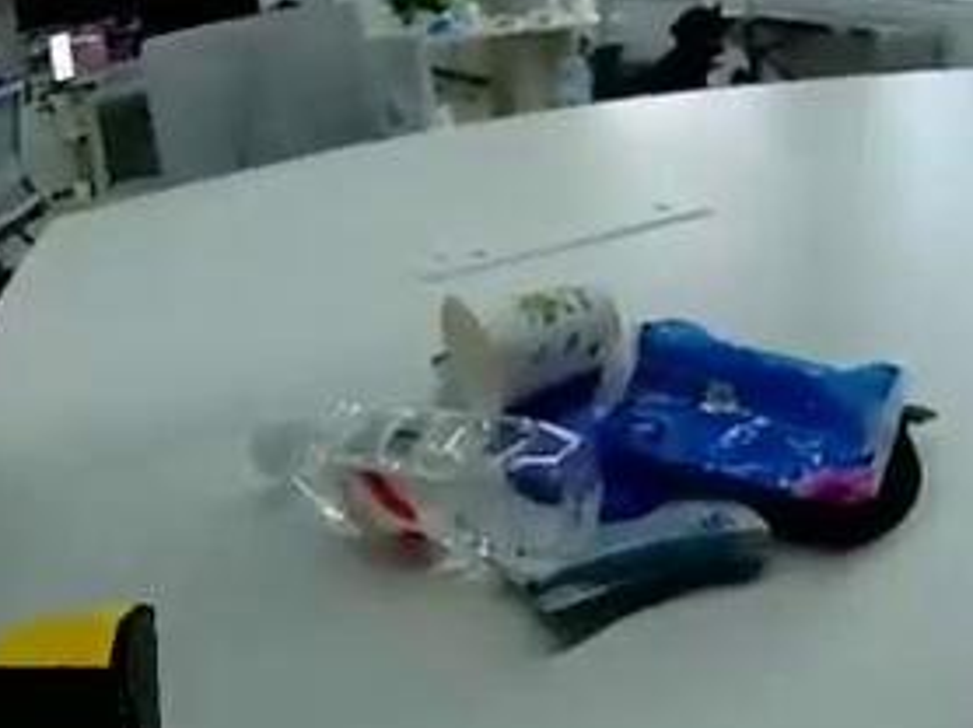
Q: Using the paper cup as the anchor, which vertical direction in the image is the bottle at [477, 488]? Answer up or down. Return JSON.
A: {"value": "down"}
Q: Compared with 0.1 m, is the bottle narrower? Return JSON.
A: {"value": true}
